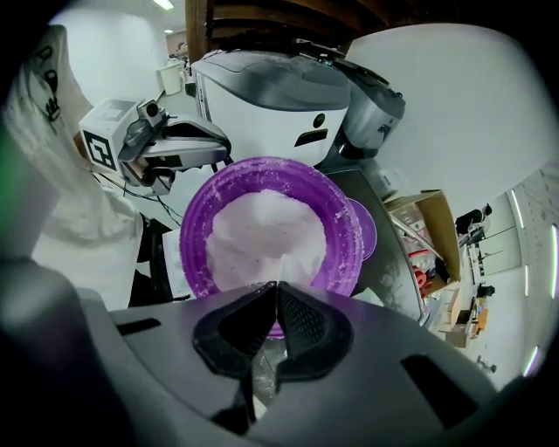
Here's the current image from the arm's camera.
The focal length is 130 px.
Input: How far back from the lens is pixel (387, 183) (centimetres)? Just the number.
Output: 68.8
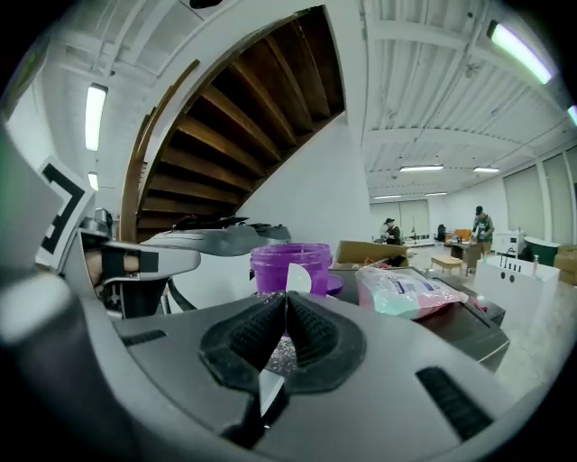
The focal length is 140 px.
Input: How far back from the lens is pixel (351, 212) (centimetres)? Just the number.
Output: 150.8
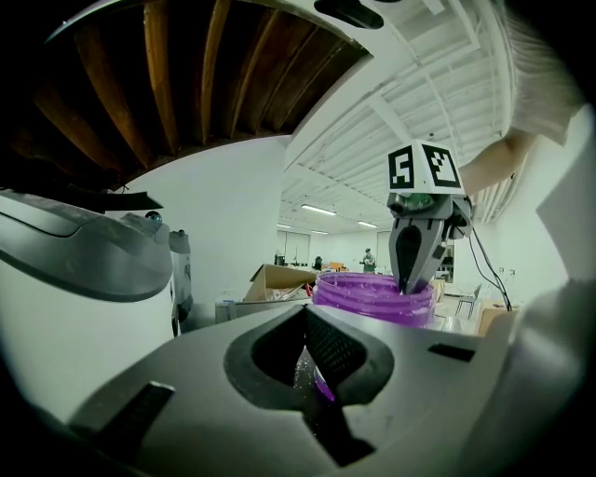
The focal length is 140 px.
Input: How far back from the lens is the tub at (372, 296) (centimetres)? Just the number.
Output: 11.5
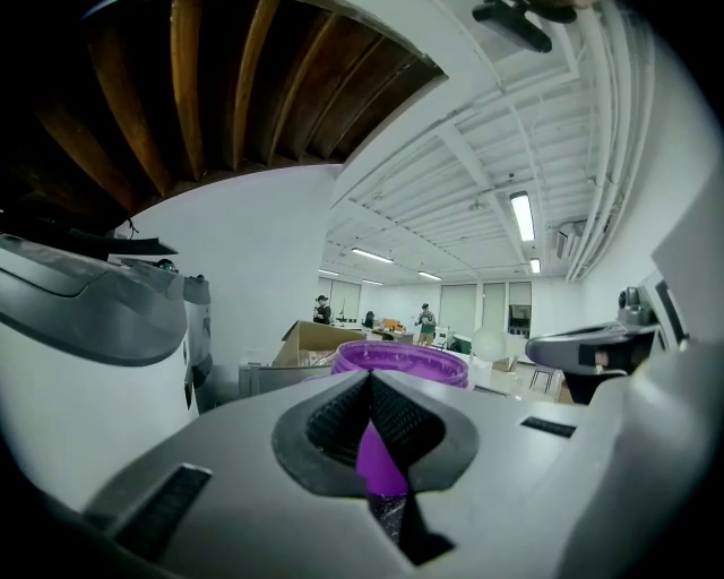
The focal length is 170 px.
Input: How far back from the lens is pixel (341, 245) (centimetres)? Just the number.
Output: 398.4
